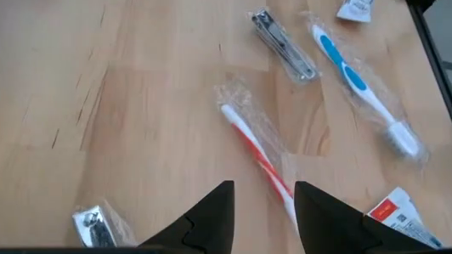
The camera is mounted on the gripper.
**what's the side-to-side gap from the fingers to the toothpaste tube near x=354, y=12
A rough figure will do. Use a full sentence.**
Measured left/right from the fingertips, the toothpaste tube near x=354, y=12 sits 5 inches right.

**The toothbrush near x=403, y=139 sideways from the fingers: how far? A rough figure will do. Use a full sentence.**
Taken left-right from the claw, the toothbrush near x=403, y=139 is located 5 inches right.

**Give the up/down error between the gripper's forward axis and the toothpaste tube near x=354, y=12, measured in the wrist camera view. A rough figure will do. Use a full sentence.**
In the eye-in-hand camera, the up/down gap between the gripper's aim and the toothpaste tube near x=354, y=12 is 4 inches up.

**How far does the hand need to go straight ahead to be even with the toothpaste tube near x=354, y=12? A rough figure will do. Use a full sentence.**
The fingertips would draw level with the toothpaste tube near x=354, y=12 after a forward move of 10 inches.

**distance camera the toothbrush near x=403, y=139
A rough figure will do. Use a full sentence.**
The toothbrush near x=403, y=139 is at a depth of 9 inches.

